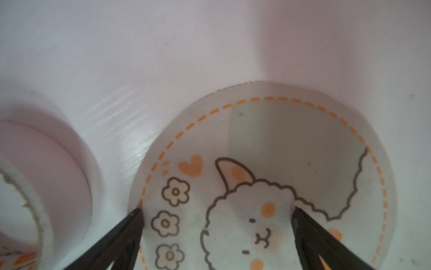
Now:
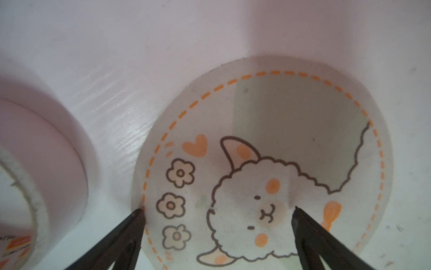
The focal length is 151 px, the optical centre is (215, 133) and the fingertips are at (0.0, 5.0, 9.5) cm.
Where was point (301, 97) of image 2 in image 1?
[296, 122]
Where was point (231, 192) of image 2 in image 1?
[226, 214]
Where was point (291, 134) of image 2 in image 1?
[286, 157]
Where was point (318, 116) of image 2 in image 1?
[313, 141]
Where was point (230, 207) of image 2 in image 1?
[224, 229]
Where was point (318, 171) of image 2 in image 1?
[315, 196]
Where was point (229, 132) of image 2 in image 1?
[224, 153]
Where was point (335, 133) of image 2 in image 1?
[331, 158]
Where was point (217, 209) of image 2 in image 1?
[211, 230]
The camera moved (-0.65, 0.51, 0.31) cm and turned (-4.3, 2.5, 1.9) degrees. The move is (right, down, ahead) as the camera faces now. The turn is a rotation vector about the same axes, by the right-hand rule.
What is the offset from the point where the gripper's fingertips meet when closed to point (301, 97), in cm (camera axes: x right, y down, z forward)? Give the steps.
In image 1: (296, 122)
Lens distortion: small, but non-square pixels can throw off triangulation
Estimated depth ≈ 8.6 cm
Right of the camera = (x - centre x) · depth / focal length = (301 - 215) · 8.6 / 151 = 4.9 cm
Down from the camera = (y - centre y) · depth / focal length = (97 - 133) · 8.6 / 151 = -2.1 cm
From the fingertips = (right, down, depth) - fingertips = (4.9, -2.1, 8.6) - (0.0, 5.0, 9.5) = (4.9, -7.1, -0.9) cm
Between the fingers? no
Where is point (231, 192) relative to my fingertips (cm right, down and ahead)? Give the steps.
In image 1: (226, 214)
Lens distortion: small
Corrected for the turn = (226, 214) rotated by (4.3, -2.5, -1.9) degrees = (222, 199)
Parallax in x = 222 - 231 = -9 px, too small to triangulate
Estimated depth ≈ 9.6 cm
Right of the camera ≈ 1.1 cm
Down from the camera ≈ 3.6 cm
From the fingertips = (right, down, depth) - fingertips = (1.1, 3.6, 9.6) - (0.0, 5.0, 9.5) = (1.1, -1.4, 0.1) cm
Between the fingers? maybe
